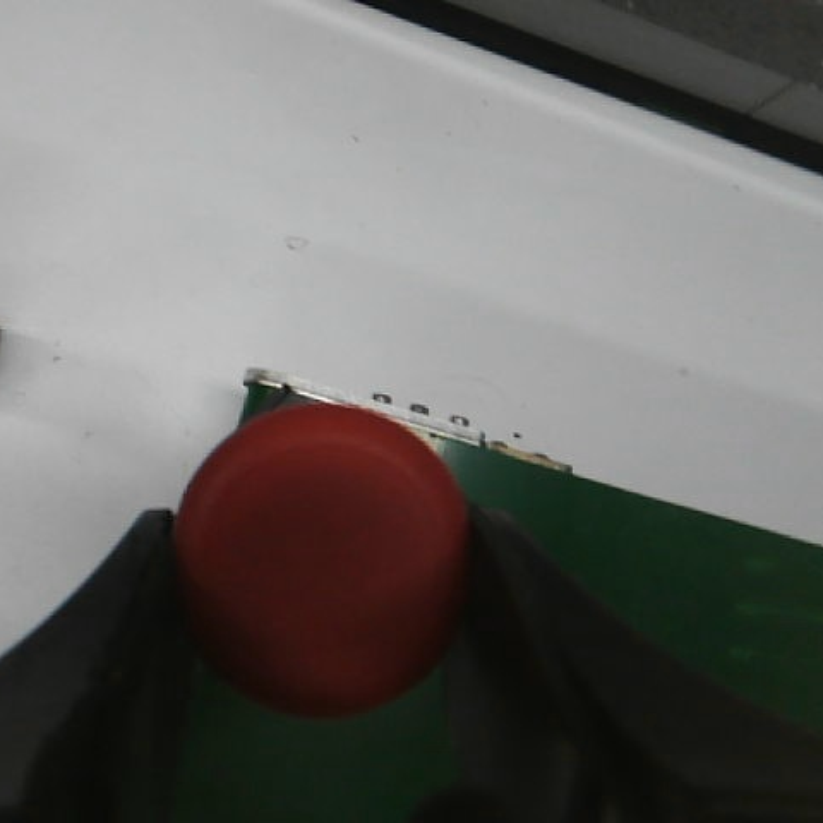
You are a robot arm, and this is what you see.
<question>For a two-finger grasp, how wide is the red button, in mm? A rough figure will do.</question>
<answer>about 38 millimetres</answer>
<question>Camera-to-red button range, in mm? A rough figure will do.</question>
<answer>about 109 millimetres</answer>
